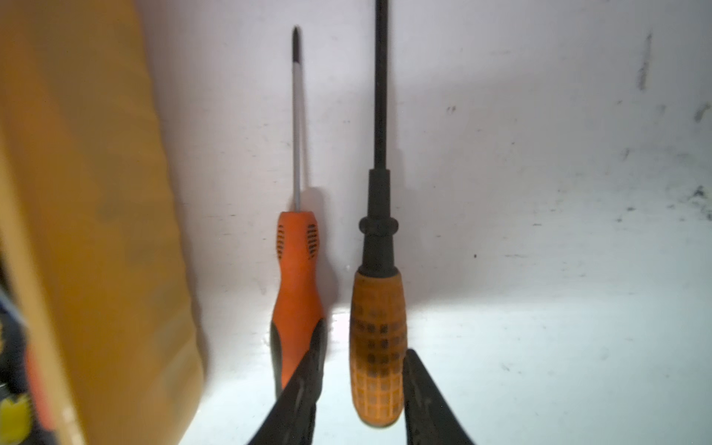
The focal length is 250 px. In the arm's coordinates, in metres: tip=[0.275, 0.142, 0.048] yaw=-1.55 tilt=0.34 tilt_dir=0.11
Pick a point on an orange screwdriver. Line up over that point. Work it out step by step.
Orange screwdriver: pixel (297, 277)
Where the gripper would land: (358, 346)
Offset right in the image ≈ -0.026 m
Offset up in the image ≈ 0.026 m
Image right, in the arm's axes = (cos(yaw), sin(yaw)) = (cos(-1.55), sin(-1.55)) = (0.021, -1.000)
Image up, in the arm's axes = (-sin(yaw), cos(yaw)) = (1.000, 0.021)
Move = offset right · image right + offset up · image up = -0.026 · (0.021, -1.000) + 0.026 · (1.000, 0.021) = (0.025, 0.027) m
Goal = tip + move = (0.275, 0.142) + (0.025, 0.027) = (0.300, 0.169) m
Distance to move = √(0.025² + 0.027²) = 0.037 m
Lined up to begin with (within 0.02 m)? 0.037 ≥ 0.02, so no
